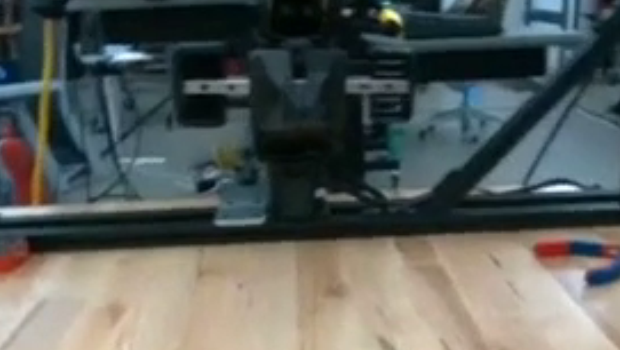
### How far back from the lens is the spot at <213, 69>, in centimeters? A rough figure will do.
59cm

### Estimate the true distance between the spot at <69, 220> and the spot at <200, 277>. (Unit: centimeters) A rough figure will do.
20cm

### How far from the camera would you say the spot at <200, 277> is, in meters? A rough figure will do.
0.67m

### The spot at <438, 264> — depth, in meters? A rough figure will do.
0.68m

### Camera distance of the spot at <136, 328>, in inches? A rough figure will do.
23in

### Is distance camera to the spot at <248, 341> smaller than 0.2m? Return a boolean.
false

